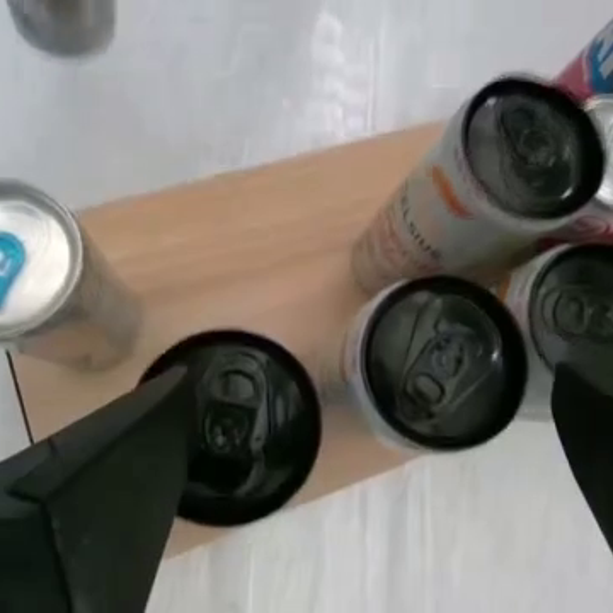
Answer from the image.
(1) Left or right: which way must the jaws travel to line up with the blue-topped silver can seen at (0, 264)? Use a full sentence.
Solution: From the hand's current position, the blue-topped silver can seen at (0, 264) is to the left.
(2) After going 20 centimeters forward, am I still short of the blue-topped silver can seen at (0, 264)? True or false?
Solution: false
